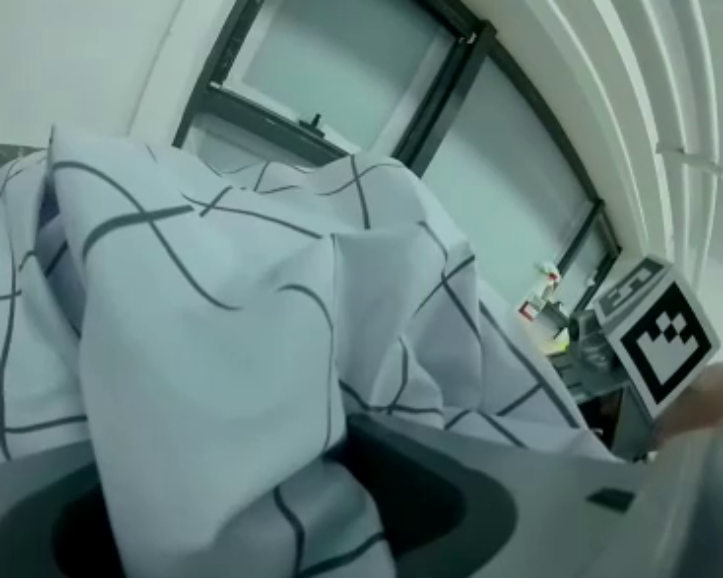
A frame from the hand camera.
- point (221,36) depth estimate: 68.9cm.
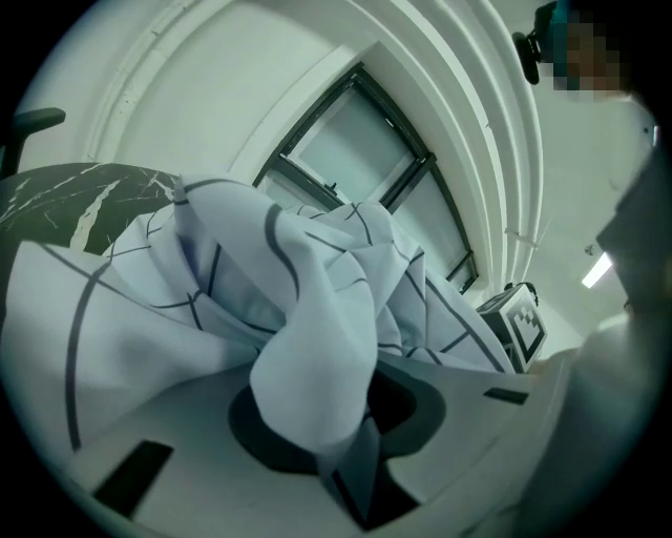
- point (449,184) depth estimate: 120.5cm.
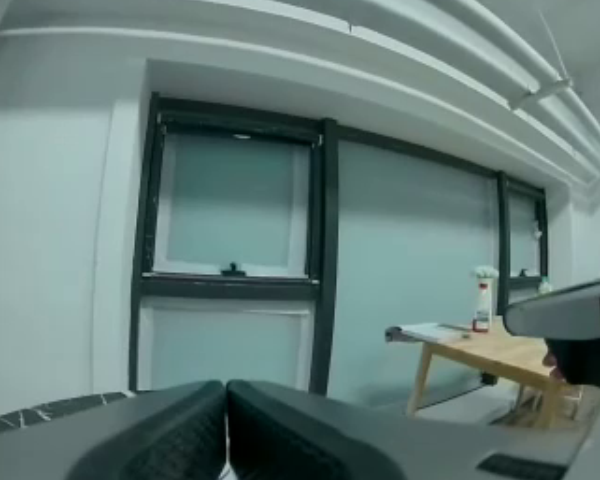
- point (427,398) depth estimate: 181.4cm.
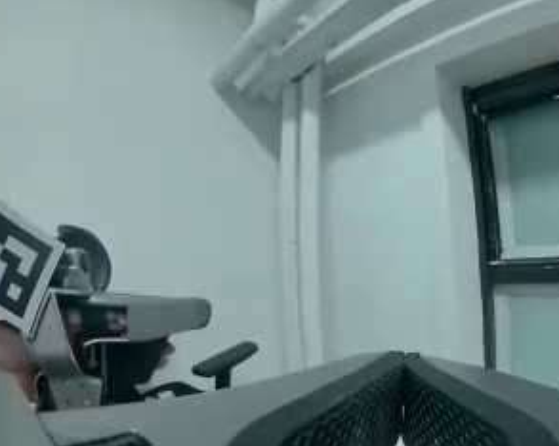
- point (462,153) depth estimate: 100.3cm.
